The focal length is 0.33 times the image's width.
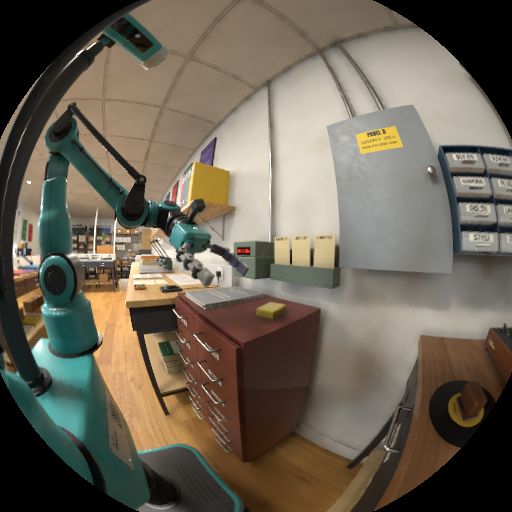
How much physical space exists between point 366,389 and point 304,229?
742 mm

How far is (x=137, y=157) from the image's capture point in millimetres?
1695

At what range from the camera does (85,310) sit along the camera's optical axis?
22.4 centimetres

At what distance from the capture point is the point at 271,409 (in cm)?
45.6

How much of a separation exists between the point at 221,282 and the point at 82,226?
711.7 centimetres

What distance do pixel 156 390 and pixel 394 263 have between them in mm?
1287

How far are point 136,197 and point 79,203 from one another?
214.01 inches

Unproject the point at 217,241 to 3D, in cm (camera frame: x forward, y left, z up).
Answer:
(127.6, 29.5, 11.1)

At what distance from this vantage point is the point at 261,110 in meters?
0.892

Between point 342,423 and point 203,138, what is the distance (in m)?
2.663

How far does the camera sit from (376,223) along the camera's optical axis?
1.203 feet

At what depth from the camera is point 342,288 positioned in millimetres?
566

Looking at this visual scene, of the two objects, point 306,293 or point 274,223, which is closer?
point 306,293

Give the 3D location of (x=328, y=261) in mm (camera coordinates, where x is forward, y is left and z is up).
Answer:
(567, -258, -20)

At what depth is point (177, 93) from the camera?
0.835 meters

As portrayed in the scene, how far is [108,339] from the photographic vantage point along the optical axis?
54.32 inches

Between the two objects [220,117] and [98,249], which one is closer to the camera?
[220,117]

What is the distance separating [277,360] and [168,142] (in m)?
2.311

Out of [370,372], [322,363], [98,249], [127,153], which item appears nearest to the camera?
[370,372]

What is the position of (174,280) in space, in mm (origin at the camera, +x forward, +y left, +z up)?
(1272, 668, -201)

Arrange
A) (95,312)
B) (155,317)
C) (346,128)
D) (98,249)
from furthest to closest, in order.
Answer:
(98,249) → (95,312) → (155,317) → (346,128)

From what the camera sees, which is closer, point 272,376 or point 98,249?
point 272,376

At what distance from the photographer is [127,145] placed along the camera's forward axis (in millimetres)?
1363
